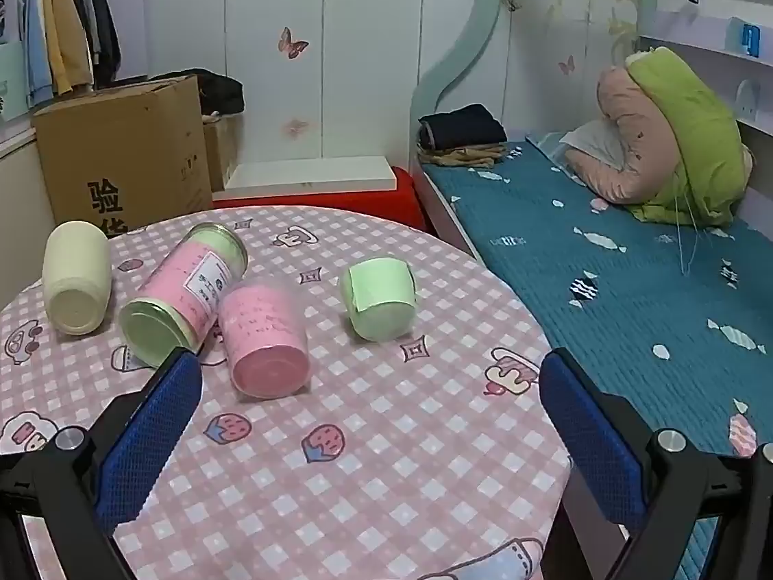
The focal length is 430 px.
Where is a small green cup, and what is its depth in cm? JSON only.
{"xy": [378, 299], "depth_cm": 31.2}
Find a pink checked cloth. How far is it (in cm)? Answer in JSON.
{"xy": [367, 473], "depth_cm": 22.9}
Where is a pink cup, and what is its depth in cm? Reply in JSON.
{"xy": [265, 339], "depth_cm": 26.3}
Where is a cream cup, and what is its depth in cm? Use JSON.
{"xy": [74, 278], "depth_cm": 30.5}
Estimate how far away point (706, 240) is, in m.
1.04
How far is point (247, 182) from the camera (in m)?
1.53
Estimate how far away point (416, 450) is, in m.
0.24
